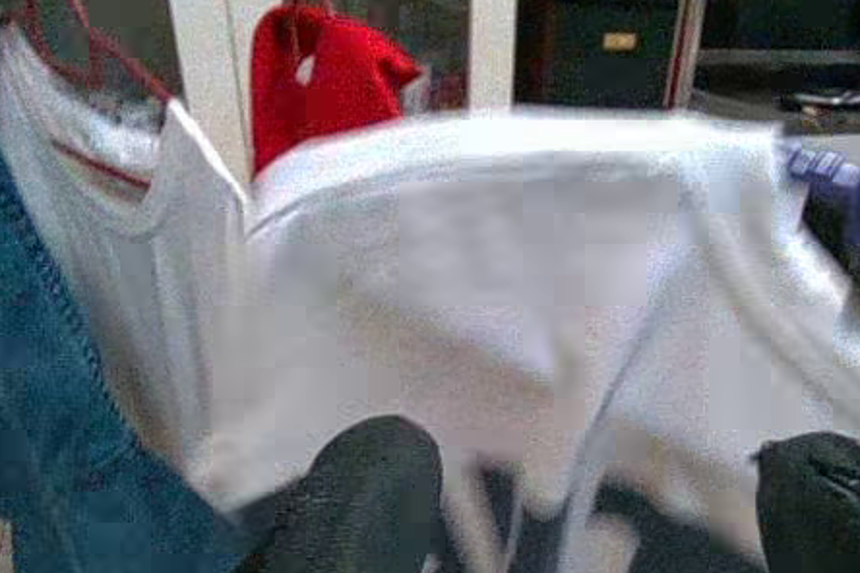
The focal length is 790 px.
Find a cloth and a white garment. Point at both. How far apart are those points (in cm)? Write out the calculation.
Cloth: at (349, 74), depth ≈ 49.6 cm
White garment: at (146, 262), depth ≈ 51.2 cm
Gap across the image ≈ 18.0 cm
Depth gap = 51.2 - 49.6 = 1.6 cm
Total distance = sqrt(gap across the image^2 + depth gap^2) = sqrt(18.0^2 + 1.6^2) = 18.1 cm
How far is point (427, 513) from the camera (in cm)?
8.9
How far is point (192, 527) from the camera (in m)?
0.523
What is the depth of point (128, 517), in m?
0.491
